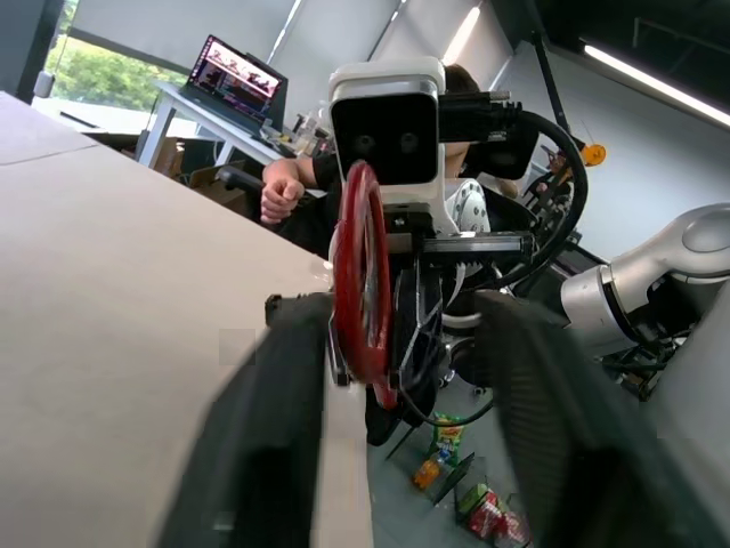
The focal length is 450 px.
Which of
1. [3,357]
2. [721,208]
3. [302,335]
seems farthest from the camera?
[721,208]

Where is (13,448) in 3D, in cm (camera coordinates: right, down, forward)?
(-15.8, 7.7, 19.8)

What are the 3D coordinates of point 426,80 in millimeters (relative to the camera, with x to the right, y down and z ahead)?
(22, -72, 161)

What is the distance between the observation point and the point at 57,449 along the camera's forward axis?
0.685ft

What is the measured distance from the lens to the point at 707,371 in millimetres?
265

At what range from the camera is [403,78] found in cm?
16.3

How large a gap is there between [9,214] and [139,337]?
6.32 inches

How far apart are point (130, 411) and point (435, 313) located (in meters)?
0.185

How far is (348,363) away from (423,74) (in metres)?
0.123

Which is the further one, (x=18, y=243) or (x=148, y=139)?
(x=148, y=139)

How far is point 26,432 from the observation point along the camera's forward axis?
208 mm

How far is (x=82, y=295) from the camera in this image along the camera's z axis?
0.314m

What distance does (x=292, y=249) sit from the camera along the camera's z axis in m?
0.689

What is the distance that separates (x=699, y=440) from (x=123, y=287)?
40.5 centimetres

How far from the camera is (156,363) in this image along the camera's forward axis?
0.297 metres

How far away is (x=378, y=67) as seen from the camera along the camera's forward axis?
167mm

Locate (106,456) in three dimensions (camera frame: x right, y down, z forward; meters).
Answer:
(-0.129, 0.089, 0.220)

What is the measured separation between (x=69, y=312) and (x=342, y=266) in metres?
0.289

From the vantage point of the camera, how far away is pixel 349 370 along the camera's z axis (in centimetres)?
8.7

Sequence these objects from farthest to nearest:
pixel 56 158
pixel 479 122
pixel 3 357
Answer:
pixel 56 158
pixel 3 357
pixel 479 122

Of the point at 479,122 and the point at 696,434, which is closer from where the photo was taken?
the point at 479,122

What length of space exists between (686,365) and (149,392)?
0.337 m

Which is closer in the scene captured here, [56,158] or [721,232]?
[721,232]
